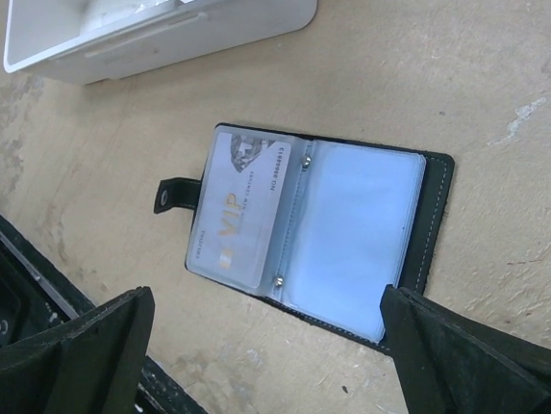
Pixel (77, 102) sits 0.392 m from the camera.
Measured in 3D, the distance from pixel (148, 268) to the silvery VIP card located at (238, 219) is 0.107 m.
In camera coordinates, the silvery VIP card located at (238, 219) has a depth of 0.253 m.
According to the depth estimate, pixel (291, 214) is 0.244 m from the camera.
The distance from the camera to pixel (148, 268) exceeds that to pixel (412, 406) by 0.198 m.
